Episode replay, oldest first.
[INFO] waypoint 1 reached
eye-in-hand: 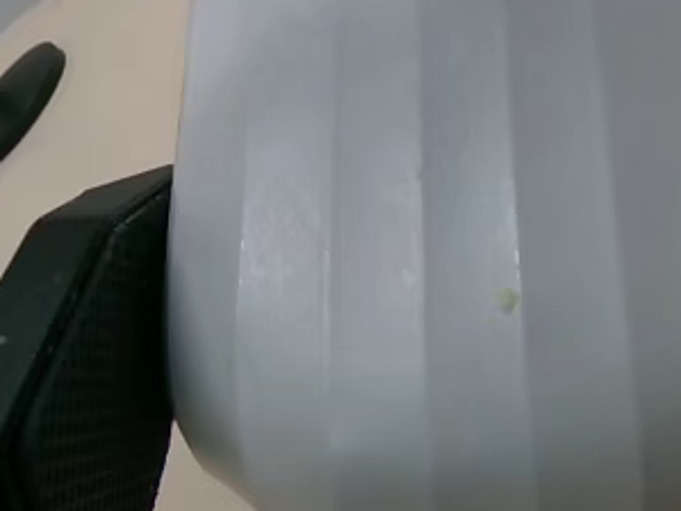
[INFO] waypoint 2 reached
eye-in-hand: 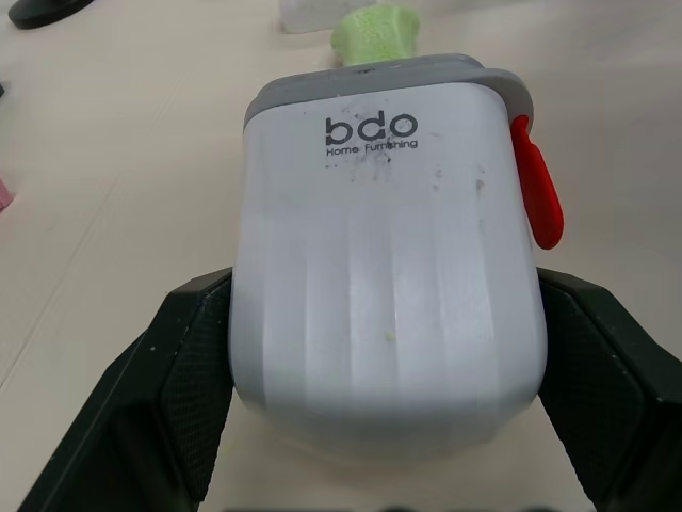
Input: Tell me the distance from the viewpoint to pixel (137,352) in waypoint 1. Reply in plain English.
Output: 8.3 cm.
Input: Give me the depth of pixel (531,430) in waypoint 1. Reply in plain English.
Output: The depth is 6.7 cm.
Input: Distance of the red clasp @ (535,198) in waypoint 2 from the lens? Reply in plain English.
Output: That's 9.2 cm.
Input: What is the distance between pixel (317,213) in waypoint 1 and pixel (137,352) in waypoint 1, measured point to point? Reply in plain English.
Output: Around 2.2 cm.
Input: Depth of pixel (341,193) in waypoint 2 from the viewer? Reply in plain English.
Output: The camera is 8.2 cm from pixel (341,193) in waypoint 2.
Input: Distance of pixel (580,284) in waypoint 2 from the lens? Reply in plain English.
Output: Maybe 7.9 cm.
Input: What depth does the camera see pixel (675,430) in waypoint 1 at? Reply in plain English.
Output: Close to 6.6 cm.
